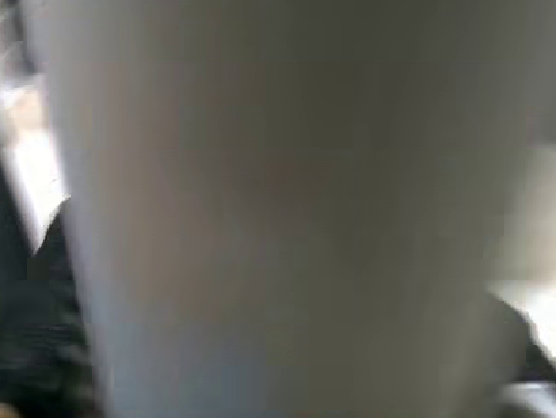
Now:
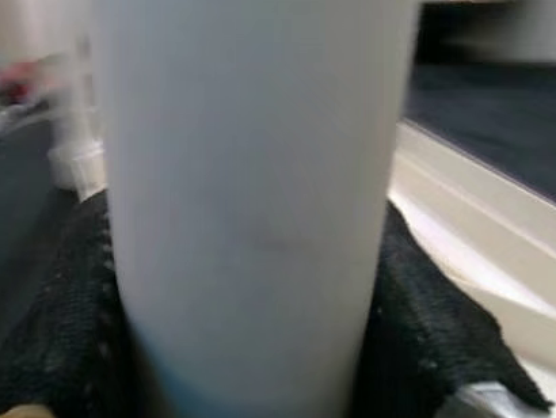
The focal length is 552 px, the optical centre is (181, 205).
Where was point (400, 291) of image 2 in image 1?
on the gripper
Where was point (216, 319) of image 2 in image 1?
moved
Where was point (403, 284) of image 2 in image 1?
on the gripper
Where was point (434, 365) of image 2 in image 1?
on the gripper
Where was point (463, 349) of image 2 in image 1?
on the gripper
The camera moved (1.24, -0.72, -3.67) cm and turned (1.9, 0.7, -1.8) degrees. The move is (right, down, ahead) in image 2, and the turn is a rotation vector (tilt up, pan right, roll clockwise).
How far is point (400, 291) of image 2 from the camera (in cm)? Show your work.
Same point in image 1: it moves with the camera, so can't triangulate
Estimated depth ≈ 6.4 cm
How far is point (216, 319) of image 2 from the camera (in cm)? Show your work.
Same point in image 1: it moved, so can't triangulate
Estimated depth ≈ 5.8 cm
